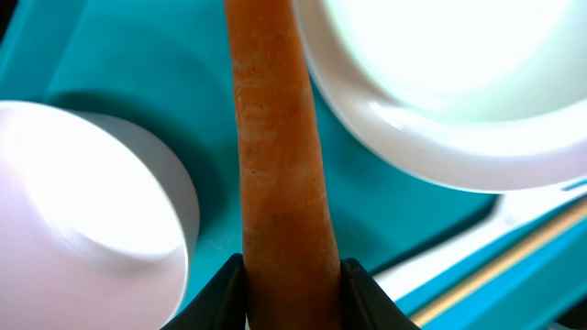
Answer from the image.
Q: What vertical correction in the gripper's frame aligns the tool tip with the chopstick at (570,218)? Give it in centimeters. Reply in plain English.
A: In the gripper's frame, the vertical correction needed to align with the chopstick at (570,218) is 2.0 cm down.
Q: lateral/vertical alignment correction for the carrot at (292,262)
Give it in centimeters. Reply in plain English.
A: You point straight at the carrot at (292,262) after moving 0.0 cm to the right and 1.4 cm up.
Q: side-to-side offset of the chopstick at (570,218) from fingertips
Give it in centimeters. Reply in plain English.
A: The side-to-side move that centers the gripper on the chopstick at (570,218) is 14.5 cm to the right.
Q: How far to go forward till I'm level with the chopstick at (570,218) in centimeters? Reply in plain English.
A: The along-axis distance from the fingertips to the chopstick at (570,218) works out to 5.6 cm.
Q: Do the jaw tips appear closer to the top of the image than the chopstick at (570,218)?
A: No.
